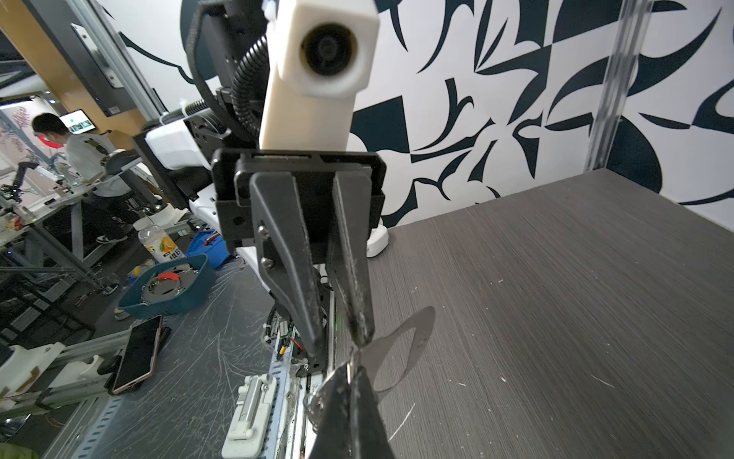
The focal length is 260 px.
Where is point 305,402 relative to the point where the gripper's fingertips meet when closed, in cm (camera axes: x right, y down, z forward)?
(-7.2, 21.2, 32.8)

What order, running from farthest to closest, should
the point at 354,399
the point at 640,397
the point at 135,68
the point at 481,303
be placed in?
the point at 135,68, the point at 481,303, the point at 640,397, the point at 354,399

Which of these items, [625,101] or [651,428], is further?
[625,101]

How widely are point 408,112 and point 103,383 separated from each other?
35.13 inches

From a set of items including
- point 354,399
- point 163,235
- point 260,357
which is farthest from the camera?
point 163,235

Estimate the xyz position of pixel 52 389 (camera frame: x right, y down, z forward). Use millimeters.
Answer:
(-674, 334, 580)

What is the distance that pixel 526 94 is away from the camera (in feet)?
1.99

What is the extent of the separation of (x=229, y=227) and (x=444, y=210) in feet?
2.35

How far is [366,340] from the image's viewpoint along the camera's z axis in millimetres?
104

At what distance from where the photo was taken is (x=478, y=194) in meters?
0.74

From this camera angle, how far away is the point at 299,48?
9.1cm

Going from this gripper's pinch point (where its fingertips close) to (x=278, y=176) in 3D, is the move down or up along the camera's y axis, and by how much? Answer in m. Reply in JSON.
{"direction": "up", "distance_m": 0.076}

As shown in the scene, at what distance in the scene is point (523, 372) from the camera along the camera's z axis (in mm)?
369

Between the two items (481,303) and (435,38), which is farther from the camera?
(435,38)

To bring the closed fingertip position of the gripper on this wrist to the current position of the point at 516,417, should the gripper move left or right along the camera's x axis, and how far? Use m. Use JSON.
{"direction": "right", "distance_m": 0.219}

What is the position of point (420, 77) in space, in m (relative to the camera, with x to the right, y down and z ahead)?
(0.158, -0.326, 0.577)

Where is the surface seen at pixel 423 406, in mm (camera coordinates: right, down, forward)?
(106, 238, 374)

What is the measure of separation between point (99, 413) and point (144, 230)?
17.32 inches

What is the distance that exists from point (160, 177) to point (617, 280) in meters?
0.77

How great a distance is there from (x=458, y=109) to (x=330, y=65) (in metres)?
0.62

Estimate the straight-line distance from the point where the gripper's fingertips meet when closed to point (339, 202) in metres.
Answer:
0.07

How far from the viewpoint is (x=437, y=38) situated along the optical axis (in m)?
0.54

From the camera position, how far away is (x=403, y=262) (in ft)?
1.97

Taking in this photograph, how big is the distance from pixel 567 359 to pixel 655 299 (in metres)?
0.17

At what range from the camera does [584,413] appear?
1.046ft

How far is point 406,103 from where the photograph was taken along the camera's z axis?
0.60 m

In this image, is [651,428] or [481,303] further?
[481,303]
